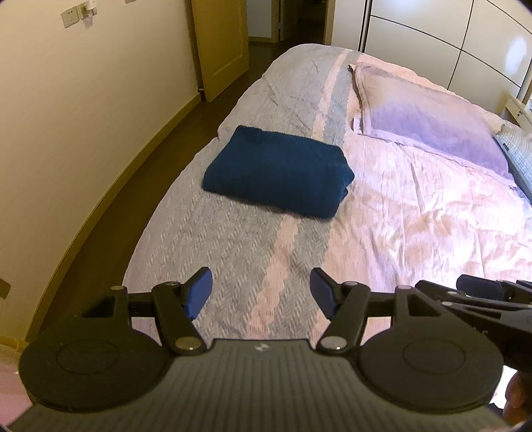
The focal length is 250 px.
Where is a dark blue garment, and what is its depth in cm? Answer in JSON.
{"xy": [296, 174], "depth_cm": 49.0}
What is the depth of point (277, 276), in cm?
41.1
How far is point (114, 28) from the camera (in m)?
0.78
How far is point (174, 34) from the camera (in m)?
1.16
